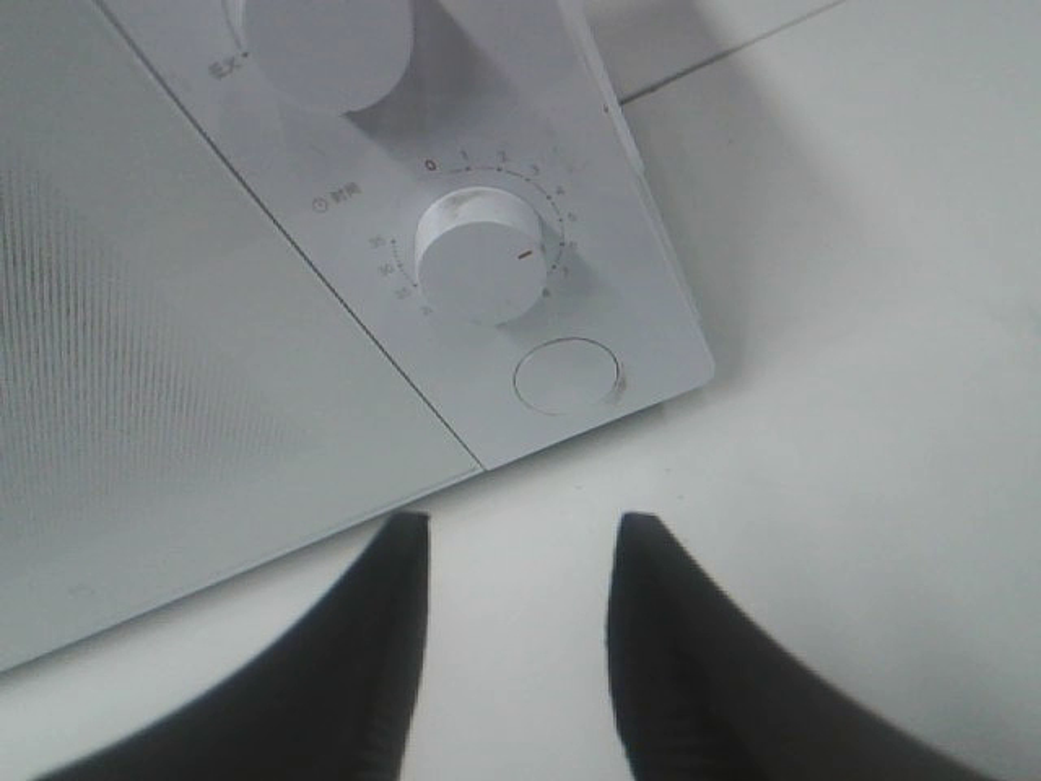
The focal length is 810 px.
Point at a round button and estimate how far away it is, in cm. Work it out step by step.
Location: (570, 375)
Edge pixels: (518, 392), (615, 359)
Apparent size = √((615 − 518)² + (392 − 359)²) = 102 px
Actual size ≈ 3.3 cm
Distance from the camera = focal length × actual size ÷ apparent size = 810 × 3.3 ÷ 102 = 26.2 cm
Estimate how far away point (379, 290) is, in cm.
23.7
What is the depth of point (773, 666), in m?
0.08
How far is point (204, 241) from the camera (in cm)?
22.5
